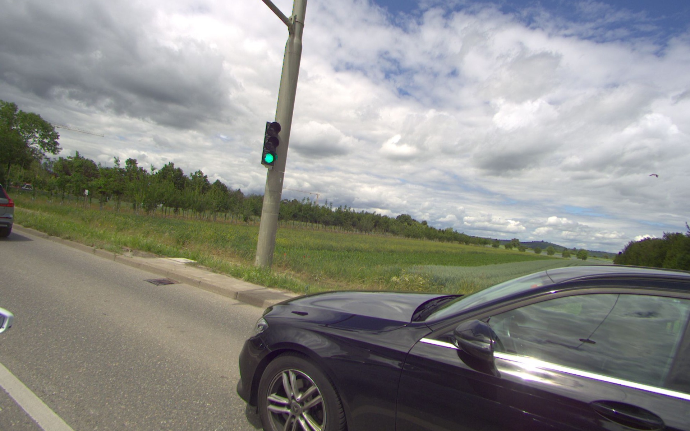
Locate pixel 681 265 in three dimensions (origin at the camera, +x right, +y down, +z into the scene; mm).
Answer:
(23235, 2683, 24614)

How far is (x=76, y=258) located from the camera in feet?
25.8

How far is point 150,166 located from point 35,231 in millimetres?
36401

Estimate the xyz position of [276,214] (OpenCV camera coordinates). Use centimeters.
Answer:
(-149, -22, 751)

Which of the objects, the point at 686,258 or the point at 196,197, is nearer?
the point at 686,258

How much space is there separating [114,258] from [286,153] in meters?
4.63

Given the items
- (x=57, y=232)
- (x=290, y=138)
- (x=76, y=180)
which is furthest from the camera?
(x=76, y=180)

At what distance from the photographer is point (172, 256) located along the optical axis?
29.7 ft

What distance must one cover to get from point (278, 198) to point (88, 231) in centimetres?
703

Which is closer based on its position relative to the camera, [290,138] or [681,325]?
[681,325]

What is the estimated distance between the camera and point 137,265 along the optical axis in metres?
7.60

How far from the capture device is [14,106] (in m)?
51.4

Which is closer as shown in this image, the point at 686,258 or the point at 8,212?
the point at 8,212

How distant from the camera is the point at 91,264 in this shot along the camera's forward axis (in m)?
7.48

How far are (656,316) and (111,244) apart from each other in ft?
35.9

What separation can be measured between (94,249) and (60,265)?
175cm

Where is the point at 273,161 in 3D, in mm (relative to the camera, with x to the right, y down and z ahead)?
(-1503, -1263, 7264)

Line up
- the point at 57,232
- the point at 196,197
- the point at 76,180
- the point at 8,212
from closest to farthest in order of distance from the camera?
1. the point at 8,212
2. the point at 57,232
3. the point at 76,180
4. the point at 196,197

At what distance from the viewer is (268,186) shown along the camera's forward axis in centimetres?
746

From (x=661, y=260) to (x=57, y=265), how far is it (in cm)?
4523

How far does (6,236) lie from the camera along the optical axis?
926 centimetres

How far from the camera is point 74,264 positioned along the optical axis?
23.7 ft

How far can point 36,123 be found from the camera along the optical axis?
49965mm
